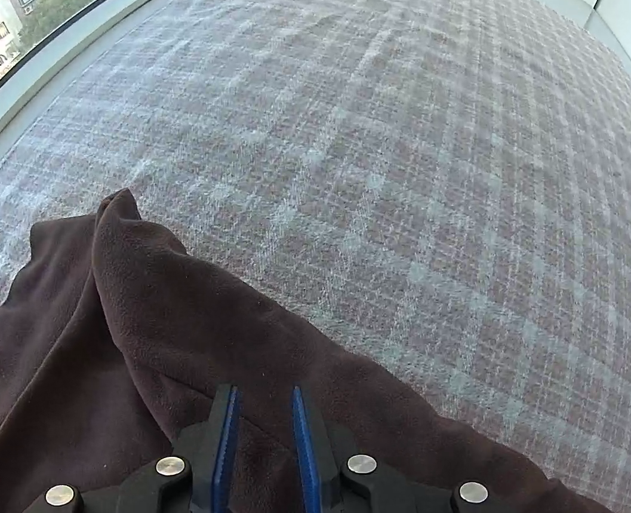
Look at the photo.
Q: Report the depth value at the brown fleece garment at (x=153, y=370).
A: 0.127 m
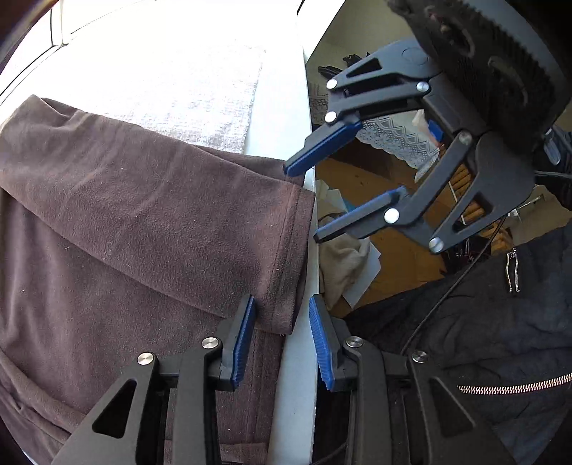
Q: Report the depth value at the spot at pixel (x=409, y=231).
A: 0.109 m
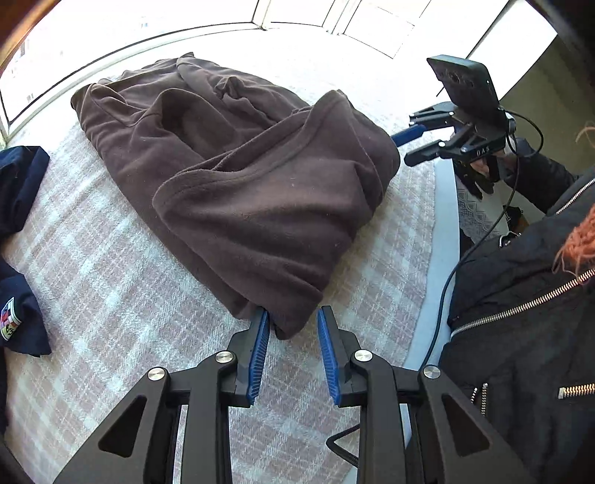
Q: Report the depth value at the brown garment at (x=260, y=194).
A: 0.129 m
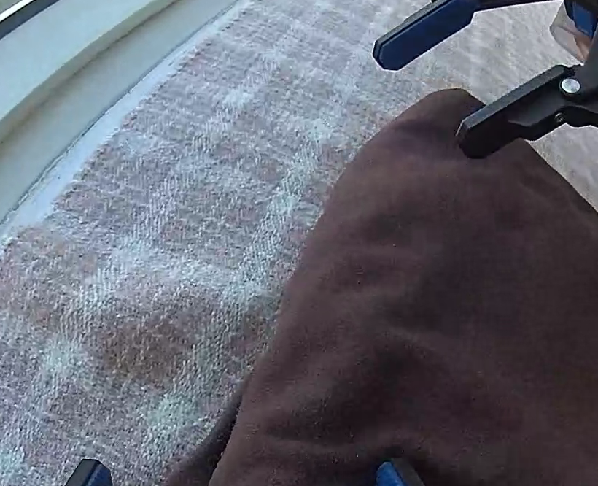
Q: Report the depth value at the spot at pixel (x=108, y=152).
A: 0.155 m
